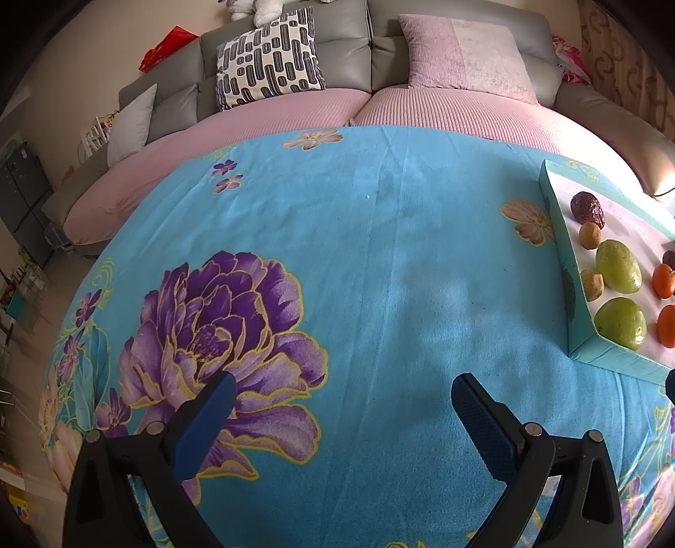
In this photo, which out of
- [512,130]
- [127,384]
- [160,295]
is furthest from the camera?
[512,130]

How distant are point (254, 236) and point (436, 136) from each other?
0.283 m

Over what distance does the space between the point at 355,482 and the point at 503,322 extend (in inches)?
4.88

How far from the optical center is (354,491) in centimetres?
9.7

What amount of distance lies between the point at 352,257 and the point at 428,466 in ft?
0.465

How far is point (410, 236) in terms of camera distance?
189mm

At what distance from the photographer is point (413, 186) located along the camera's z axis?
229mm

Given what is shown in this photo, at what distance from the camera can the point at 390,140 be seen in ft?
0.968

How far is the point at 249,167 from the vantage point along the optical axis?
0.992 ft

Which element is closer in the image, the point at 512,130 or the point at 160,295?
the point at 160,295

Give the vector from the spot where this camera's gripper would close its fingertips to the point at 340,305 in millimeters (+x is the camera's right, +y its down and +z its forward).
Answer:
(-1, -29, 29)

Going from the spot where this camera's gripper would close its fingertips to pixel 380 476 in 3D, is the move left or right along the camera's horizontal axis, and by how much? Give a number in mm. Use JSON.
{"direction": "right", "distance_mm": 18}

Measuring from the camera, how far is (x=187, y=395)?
0.439ft

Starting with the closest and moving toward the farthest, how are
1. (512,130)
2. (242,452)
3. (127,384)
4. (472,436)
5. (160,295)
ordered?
(472,436)
(242,452)
(127,384)
(160,295)
(512,130)

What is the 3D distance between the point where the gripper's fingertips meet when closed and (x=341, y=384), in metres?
0.011

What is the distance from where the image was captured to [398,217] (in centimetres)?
20.5

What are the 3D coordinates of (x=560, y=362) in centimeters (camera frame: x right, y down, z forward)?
(13.5, 4.0, 11.3)

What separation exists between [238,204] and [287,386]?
8.11 inches

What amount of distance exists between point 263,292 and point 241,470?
115 millimetres

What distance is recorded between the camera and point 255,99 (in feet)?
2.073

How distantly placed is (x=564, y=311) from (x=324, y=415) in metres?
0.173

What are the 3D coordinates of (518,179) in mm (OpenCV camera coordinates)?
(204, -136, 225)

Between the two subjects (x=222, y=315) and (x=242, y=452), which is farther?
(x=222, y=315)

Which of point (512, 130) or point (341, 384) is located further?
point (512, 130)

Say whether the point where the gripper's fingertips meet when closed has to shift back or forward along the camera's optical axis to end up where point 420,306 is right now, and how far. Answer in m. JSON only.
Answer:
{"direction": "forward", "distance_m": 0.022}

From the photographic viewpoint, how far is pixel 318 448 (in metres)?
0.112

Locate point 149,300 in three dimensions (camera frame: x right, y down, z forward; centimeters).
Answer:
(-17.2, 0.3, 18.5)
